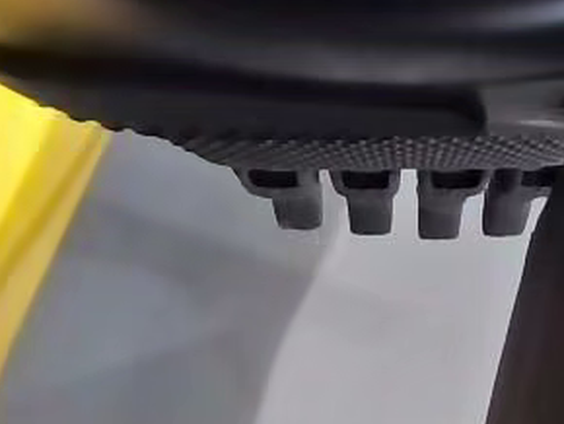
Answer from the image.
* **sensor-to-surface at (119, 43) distance:** 5.7 cm
* **Euclidean the surface at (234, 150)–the surface at (545, 298):** 4.5 cm
* **camera-to-surface at (545, 298) distance:** 5.8 cm
